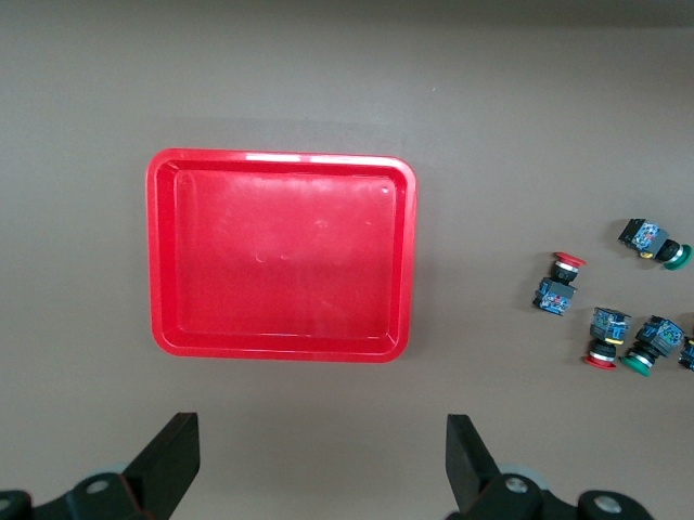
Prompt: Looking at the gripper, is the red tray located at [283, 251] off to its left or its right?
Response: left

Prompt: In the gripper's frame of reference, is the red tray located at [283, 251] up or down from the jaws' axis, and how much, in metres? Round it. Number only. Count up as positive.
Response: 0.04

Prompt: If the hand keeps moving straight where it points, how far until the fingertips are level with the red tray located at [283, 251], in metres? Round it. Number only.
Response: 0.39

